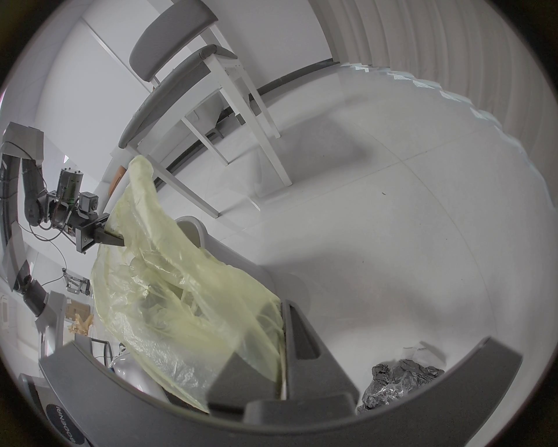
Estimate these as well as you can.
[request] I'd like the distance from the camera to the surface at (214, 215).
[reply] 59.4 centimeters
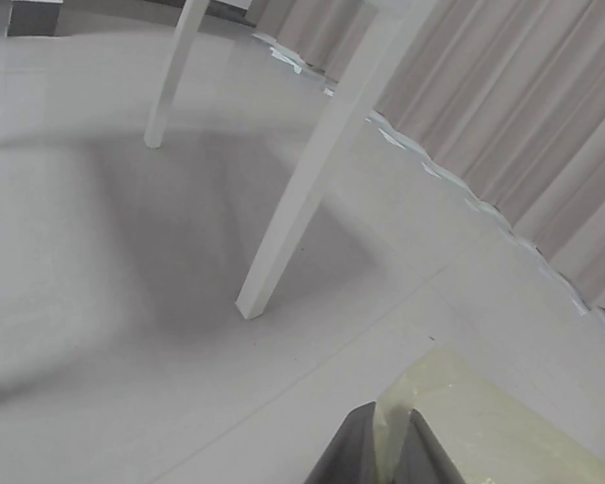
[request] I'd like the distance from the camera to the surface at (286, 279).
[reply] 49.1 centimeters
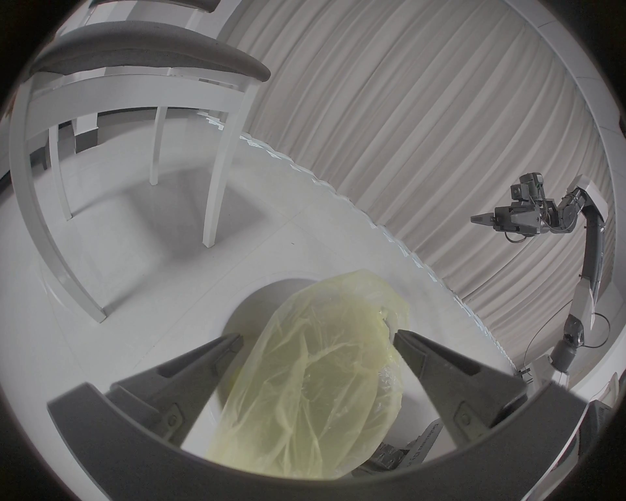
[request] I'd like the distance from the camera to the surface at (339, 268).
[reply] 69.4 centimeters
